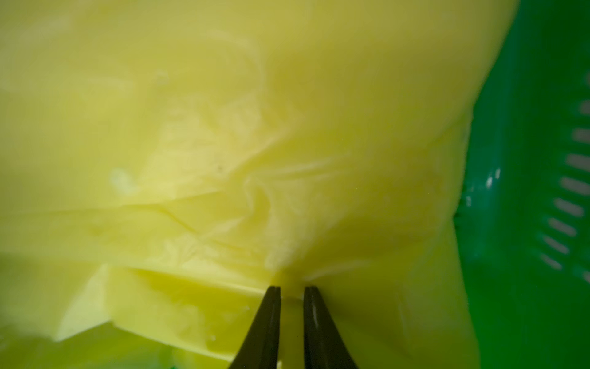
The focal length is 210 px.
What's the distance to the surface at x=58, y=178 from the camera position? Roughly 0.085 meters from the viewpoint.
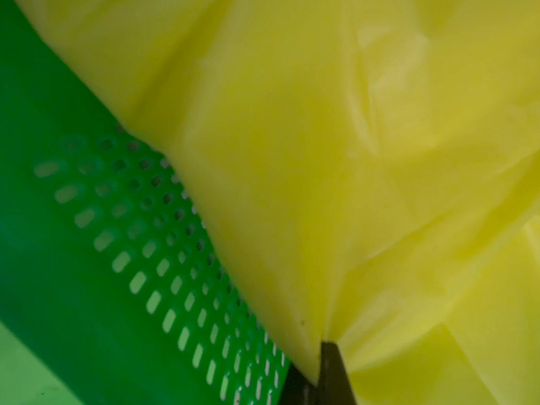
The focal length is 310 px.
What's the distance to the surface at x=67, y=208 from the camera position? Roughly 0.099 meters from the viewpoint.
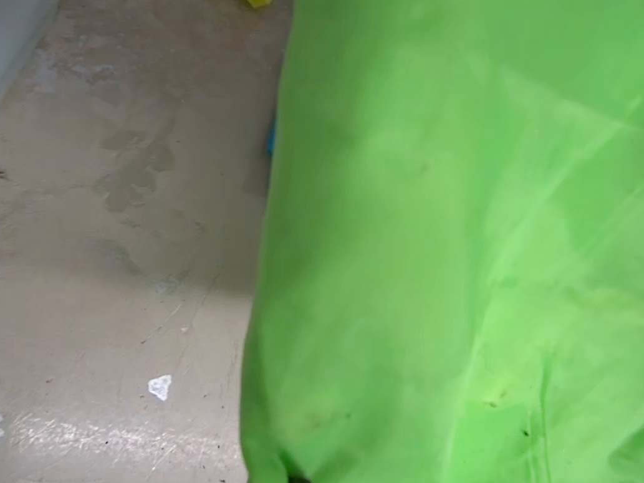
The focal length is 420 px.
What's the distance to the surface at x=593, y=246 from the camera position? Roughly 0.130 meters from the viewpoint.
